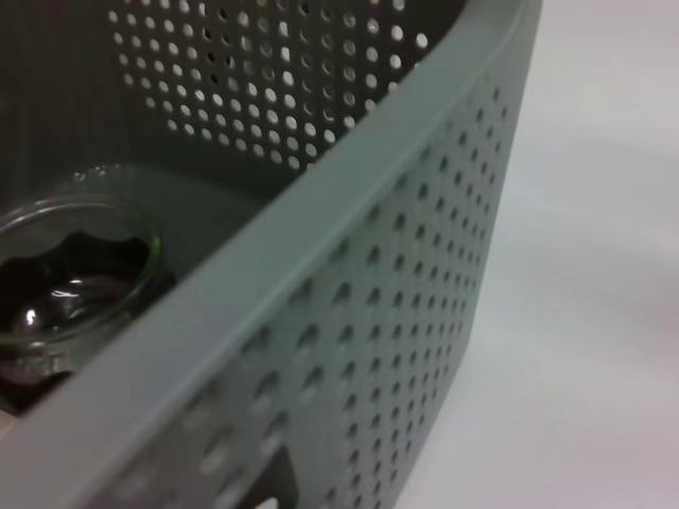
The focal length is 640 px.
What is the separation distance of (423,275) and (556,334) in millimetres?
145

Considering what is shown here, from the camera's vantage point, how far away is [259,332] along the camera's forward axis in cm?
8.2

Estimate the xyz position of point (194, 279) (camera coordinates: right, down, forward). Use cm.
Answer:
(-1.5, 0.2, 6.9)

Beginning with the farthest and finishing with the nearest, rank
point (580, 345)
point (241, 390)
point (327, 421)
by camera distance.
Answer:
point (580, 345) > point (327, 421) > point (241, 390)

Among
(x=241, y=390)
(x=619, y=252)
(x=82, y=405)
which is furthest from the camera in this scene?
(x=619, y=252)

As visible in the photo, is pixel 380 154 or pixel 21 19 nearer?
pixel 380 154

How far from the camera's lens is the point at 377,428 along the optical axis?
0.149 m

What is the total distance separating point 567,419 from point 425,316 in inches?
4.34

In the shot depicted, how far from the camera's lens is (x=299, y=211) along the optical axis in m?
0.078

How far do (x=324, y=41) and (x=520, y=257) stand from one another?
0.436 feet

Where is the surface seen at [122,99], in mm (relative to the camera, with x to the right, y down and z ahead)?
(-104, -79, 321)

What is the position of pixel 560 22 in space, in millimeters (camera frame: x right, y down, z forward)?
(167, -173, 479)

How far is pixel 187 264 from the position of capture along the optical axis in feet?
0.957

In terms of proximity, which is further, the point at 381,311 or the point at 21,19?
the point at 21,19

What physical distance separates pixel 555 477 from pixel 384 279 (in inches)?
5.51

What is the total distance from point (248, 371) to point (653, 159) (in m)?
0.330

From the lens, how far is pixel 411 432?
0.182 m

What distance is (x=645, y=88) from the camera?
406 mm

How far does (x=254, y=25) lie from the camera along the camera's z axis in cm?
25.8

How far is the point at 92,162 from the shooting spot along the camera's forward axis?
340mm

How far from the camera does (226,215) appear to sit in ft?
1.041

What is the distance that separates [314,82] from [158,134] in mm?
106

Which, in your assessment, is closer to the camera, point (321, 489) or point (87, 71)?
point (321, 489)
